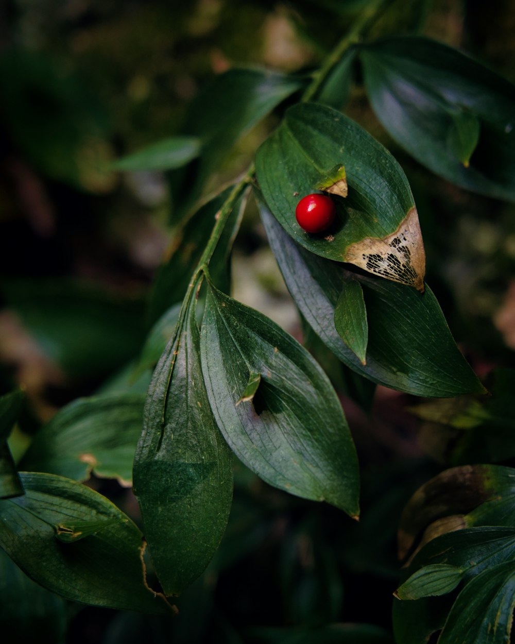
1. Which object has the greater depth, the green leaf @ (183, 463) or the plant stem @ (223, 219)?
plant stem
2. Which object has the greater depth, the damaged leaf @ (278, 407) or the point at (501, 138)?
point at (501, 138)
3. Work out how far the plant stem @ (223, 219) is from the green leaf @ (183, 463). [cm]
7.5
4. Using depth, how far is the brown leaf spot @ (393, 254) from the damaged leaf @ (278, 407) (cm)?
5.0
